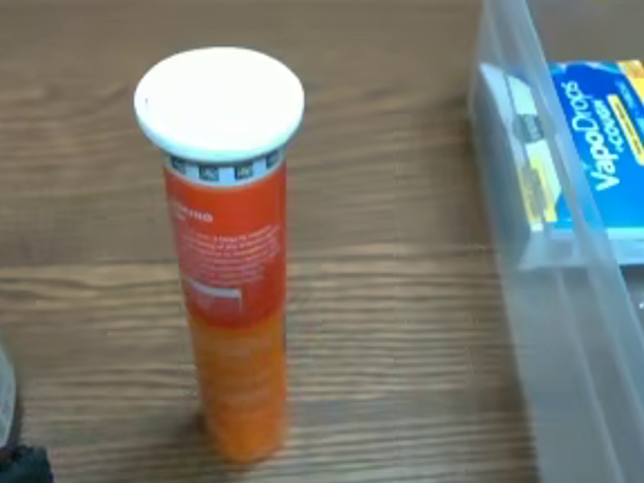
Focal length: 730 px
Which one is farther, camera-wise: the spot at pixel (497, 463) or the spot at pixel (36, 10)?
the spot at pixel (36, 10)

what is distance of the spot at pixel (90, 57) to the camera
40.2 cm

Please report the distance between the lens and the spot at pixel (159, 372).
26.6 cm

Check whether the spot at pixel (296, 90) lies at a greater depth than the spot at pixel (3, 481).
yes

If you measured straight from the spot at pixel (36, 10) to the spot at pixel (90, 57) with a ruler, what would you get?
6.0 cm

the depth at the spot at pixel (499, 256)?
30.8 cm

